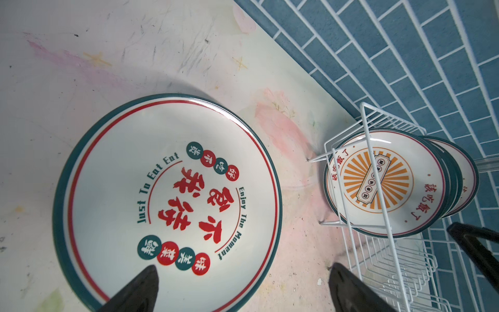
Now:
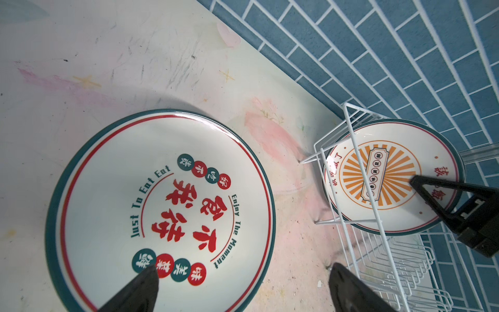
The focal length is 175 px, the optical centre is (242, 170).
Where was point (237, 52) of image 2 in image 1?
[252, 39]
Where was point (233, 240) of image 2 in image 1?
[238, 233]
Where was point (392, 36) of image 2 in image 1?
[417, 32]
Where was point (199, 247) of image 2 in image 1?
[205, 237]
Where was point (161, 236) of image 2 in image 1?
[167, 224]
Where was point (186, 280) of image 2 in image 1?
[190, 269]
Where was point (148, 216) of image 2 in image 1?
[155, 203]
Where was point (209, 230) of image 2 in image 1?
[215, 221]
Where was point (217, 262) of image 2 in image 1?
[222, 253]
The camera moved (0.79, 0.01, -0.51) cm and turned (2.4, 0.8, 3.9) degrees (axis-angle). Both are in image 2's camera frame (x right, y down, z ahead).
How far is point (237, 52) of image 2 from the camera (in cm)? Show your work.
Same point in image 1: (252, 39)
Lens distortion: small, but non-square pixels can throw off triangulation
Estimated depth ≈ 34.4 cm
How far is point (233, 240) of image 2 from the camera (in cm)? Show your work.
Same point in image 1: (238, 233)
Lens distortion: small
Corrected for the turn = (238, 233) rotated by (-2.4, -0.8, -3.9) degrees = (240, 242)
Disparity in x = 240 − 233 = 7 px, too small to triangulate
Estimated depth ≈ 20.0 cm
